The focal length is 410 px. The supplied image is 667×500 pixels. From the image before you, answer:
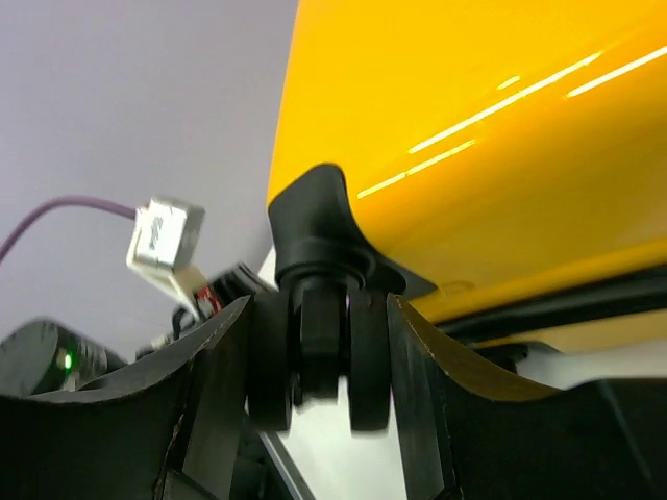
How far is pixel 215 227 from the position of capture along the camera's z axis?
0.663 metres

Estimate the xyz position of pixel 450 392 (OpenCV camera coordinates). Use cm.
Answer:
(2.1, 2.5, 7.3)

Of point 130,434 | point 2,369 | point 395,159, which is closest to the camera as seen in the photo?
point 130,434

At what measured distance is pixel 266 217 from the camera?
699mm

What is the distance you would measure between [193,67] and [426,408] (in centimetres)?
61.1

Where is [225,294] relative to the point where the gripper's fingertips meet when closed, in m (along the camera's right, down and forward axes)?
(-0.059, 0.005, 0.091)

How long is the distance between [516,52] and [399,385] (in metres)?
0.109

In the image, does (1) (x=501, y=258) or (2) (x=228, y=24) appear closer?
(1) (x=501, y=258)

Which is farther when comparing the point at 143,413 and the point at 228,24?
the point at 228,24

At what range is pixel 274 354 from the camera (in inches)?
5.28

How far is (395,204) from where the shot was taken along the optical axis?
0.148 metres

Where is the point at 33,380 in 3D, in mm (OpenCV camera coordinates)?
(-142, 60, 192)

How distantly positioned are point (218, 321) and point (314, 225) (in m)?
0.062

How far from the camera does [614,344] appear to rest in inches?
9.74

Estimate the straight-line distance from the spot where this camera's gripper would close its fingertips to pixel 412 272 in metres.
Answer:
0.046

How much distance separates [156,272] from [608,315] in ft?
0.755

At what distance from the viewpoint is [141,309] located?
2.122 ft

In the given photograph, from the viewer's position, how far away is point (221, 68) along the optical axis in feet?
1.954

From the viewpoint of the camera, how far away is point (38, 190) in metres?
0.535

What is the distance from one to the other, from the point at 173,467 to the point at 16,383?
0.556ft

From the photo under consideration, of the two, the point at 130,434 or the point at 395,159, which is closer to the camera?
the point at 130,434

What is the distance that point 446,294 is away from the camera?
195 mm

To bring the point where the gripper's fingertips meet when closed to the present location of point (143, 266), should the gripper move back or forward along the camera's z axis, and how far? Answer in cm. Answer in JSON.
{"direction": "forward", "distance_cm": 8.4}

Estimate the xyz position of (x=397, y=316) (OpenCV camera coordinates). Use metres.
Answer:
(0.019, 0.019, 0.125)

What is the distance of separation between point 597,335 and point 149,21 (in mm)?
610

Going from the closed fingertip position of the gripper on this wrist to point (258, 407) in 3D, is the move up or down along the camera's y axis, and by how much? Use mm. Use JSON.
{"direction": "down", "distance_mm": 31}

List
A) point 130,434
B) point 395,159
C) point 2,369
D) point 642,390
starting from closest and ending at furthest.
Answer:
point 642,390, point 130,434, point 395,159, point 2,369
